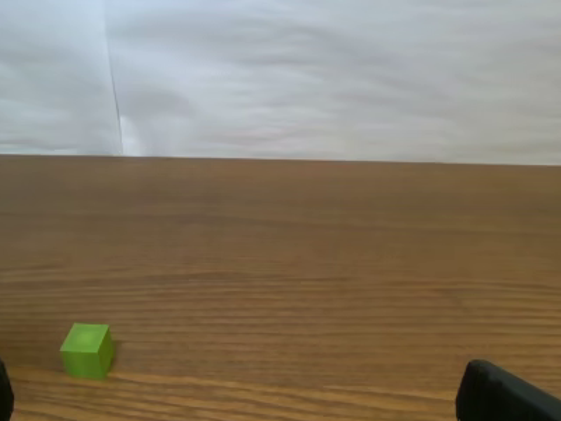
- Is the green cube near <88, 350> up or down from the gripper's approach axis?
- Down.
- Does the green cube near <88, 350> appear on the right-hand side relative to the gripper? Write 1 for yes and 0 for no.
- 0
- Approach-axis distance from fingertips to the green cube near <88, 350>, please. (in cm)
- ~15.9 centimeters.
